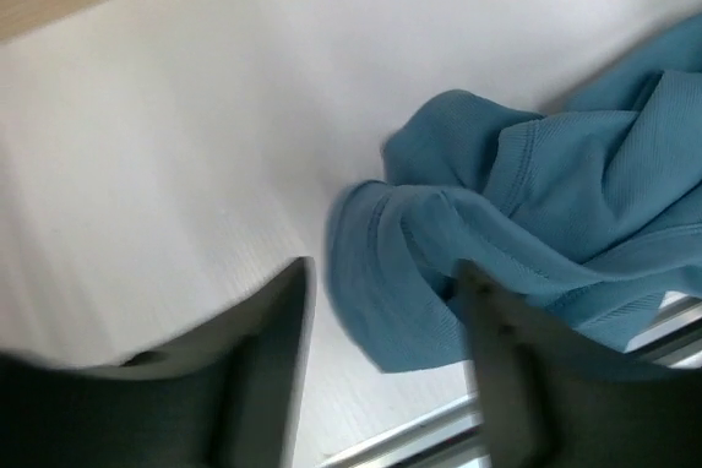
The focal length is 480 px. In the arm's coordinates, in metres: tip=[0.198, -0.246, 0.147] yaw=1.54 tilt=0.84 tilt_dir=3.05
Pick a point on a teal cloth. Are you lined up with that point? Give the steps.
Teal cloth: at (588, 196)
Spot straight below the gripper: (379, 249)
Gap right in the picture ≈ 0.103 m
Gap up in the picture ≈ 0.026 m
Picture right, in the arm's axes = (cos(yaw), sin(yaw)) = (cos(1.54), sin(1.54)) = (0.031, 1.000)
Picture up, in the arm's axes = (-sin(yaw), cos(yaw)) = (-1.000, 0.031)
Move = gap right * picture right + gap up * picture up = 0.103 * (0.031, 1.000) + 0.026 * (-1.000, 0.031) = (-0.023, 0.104) m
New position = tip + move = (0.198, -0.246) + (-0.023, 0.104) = (0.175, -0.142) m
Distance to move = sqrt((-0.023)^2 + 0.104^2) = 0.107 m
Lined up (within 0.02 m)? 0.107 >= 0.02, so no
